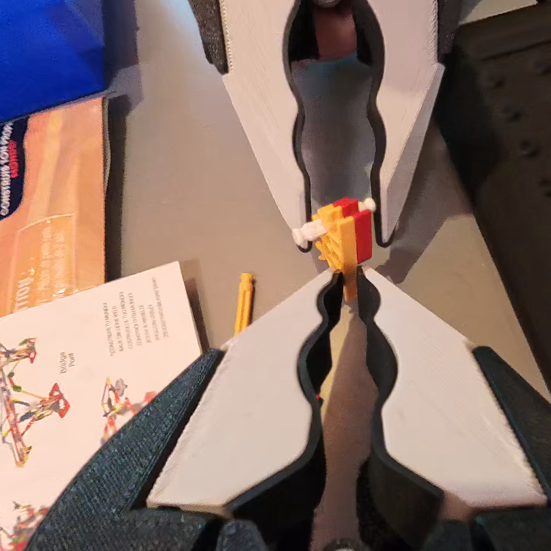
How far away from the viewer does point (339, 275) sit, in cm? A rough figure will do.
13 cm
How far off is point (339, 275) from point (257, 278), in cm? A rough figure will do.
8 cm
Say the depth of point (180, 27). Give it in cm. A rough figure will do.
30 cm
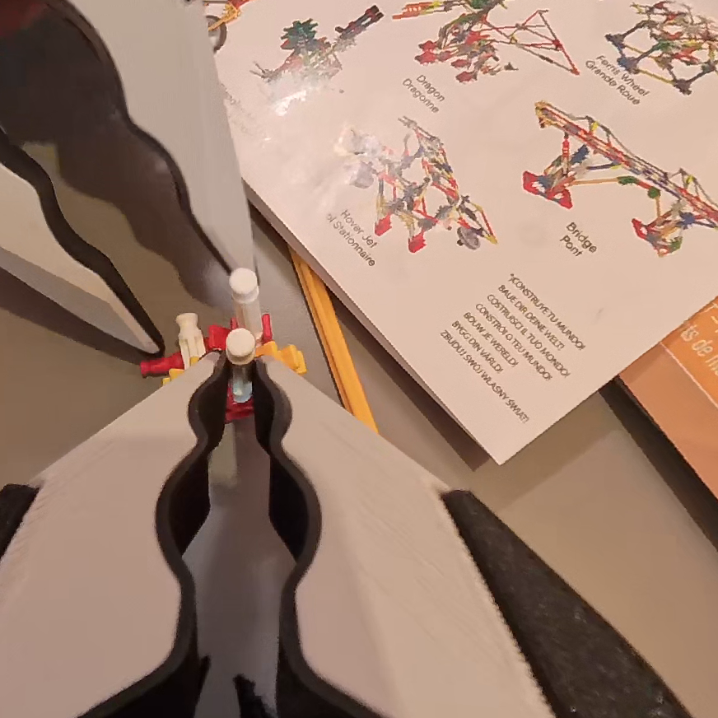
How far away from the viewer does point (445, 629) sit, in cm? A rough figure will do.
7 cm
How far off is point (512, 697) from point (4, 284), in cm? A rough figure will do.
18 cm
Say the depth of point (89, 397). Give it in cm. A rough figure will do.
18 cm
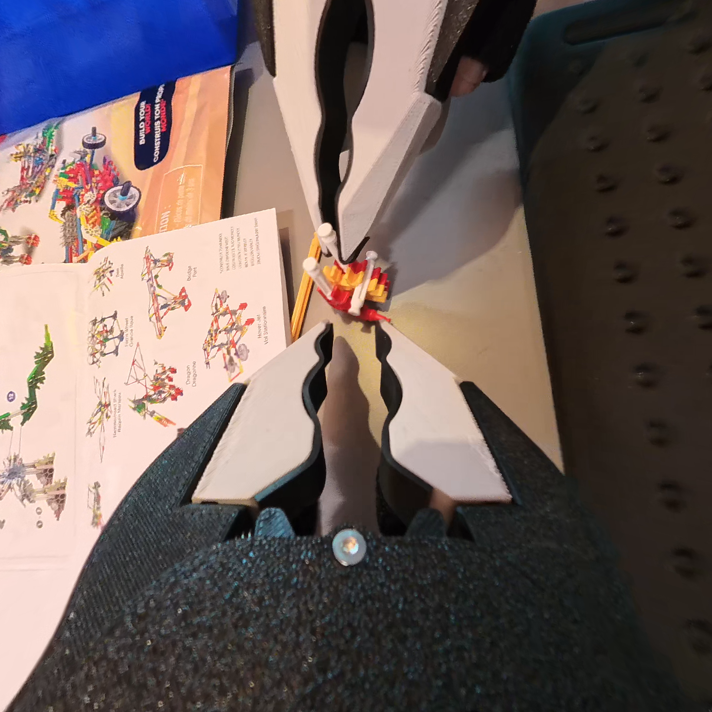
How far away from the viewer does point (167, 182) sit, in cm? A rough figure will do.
20 cm
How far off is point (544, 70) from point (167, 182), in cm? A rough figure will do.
23 cm
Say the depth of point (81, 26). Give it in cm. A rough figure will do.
20 cm
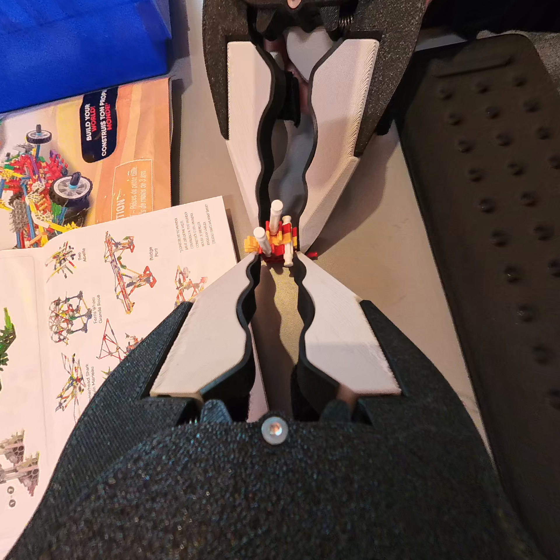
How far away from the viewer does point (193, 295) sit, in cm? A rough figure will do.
16 cm
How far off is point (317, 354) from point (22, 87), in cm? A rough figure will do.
34 cm
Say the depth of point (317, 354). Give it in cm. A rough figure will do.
7 cm
